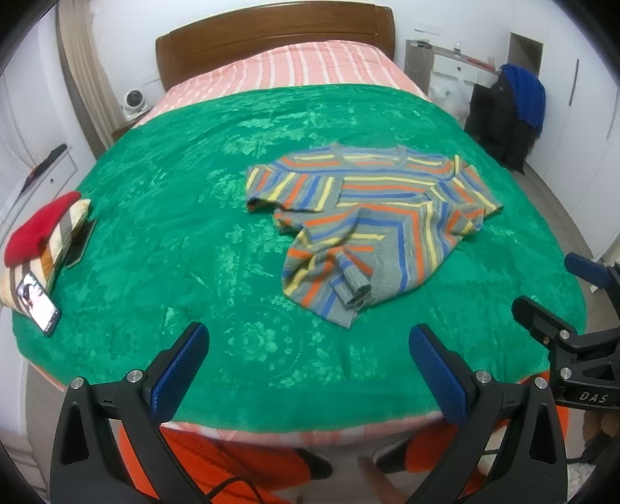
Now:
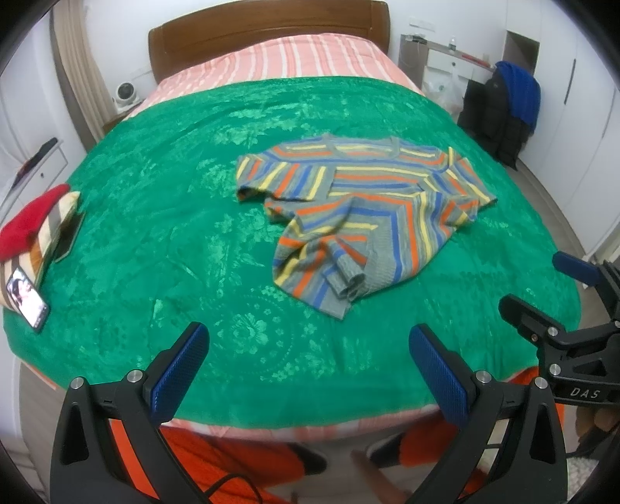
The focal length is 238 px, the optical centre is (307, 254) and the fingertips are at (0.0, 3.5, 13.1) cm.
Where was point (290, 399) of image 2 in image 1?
[297, 404]
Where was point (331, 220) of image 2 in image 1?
[339, 231]
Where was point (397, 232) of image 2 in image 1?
[403, 242]
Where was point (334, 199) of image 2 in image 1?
[342, 210]
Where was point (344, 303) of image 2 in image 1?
[351, 312]
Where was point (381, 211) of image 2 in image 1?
[388, 221]
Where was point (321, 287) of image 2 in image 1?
[329, 296]
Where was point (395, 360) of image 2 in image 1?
[401, 367]
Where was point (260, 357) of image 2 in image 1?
[269, 364]
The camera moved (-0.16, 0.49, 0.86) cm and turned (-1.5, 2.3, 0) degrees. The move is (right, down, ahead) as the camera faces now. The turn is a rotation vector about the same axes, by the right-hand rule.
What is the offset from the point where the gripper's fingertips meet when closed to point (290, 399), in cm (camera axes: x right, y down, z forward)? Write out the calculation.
In image 1: (297, 404)
Lens distortion: too large to triangulate
Depth by eye ≈ 21.8 cm
Right of the camera ≈ -1.8 cm
Down from the camera ≈ 15.3 cm
From the fingertips = (right, down, depth) − fingertips = (-1.8, 15.3, 21.8) − (0.0, 3.5, 13.1) = (-1.8, 11.8, 8.7) cm
Between the fingers? no
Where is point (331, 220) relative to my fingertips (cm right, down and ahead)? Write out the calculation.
In image 1: (339, 231)
Lens distortion: small
Corrected for the turn = (339, 231) rotated by (1.5, -2.3, 0) degrees = (329, 225)
Shift in y = 225 − 220 = 5 px, too small to triangulate
Depth by eye ≈ 32.5 cm
Right of the camera = (x − centre x) × depth ÷ focal length = (331 − 307) × 32.5 ÷ 238 = 3.3 cm
Down from the camera = (y − centre y) × depth ÷ focal length = (220 − 254) × 32.5 ÷ 238 = -4.6 cm
From the fingertips = (right, down, depth) − fingertips = (3.3, -4.6, 32.5) − (0.0, 3.5, 13.1) = (3.3, -8.1, 19.4) cm
Between the fingers? no
